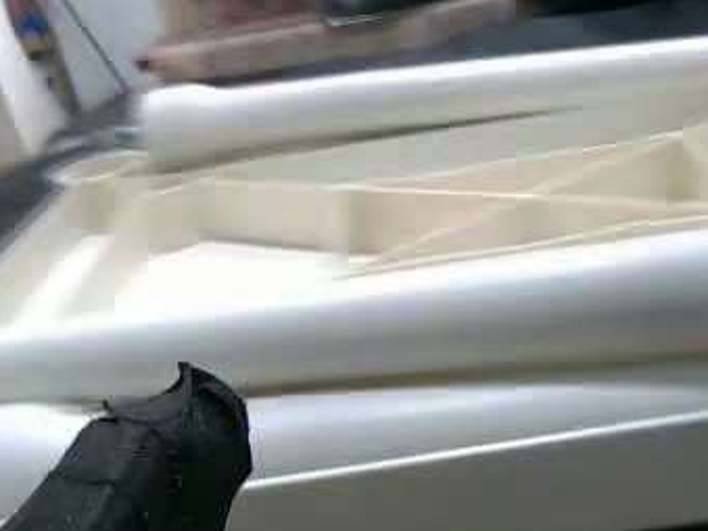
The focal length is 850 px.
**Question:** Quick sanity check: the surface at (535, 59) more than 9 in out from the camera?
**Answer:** yes

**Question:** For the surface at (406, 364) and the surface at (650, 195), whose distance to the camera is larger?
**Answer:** the surface at (650, 195)

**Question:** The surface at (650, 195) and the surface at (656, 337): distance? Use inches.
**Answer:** 7.1 in

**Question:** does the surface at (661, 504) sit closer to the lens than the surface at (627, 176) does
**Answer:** yes

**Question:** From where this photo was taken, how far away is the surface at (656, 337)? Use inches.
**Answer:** 7.7 in

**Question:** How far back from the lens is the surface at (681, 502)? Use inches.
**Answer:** 7.2 in

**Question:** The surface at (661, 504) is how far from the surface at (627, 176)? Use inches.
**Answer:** 8.2 in

